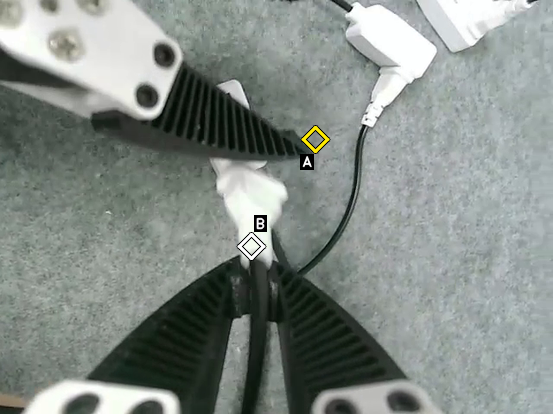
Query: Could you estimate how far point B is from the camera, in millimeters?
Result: 120
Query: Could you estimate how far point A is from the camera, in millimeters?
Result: 246
